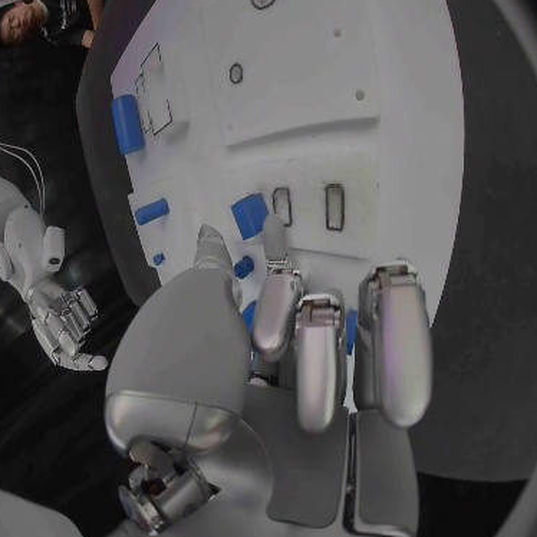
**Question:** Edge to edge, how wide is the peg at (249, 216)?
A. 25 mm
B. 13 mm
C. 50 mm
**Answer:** A. 25 mm

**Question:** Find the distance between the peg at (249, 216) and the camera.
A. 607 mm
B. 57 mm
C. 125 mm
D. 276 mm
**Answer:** C. 125 mm

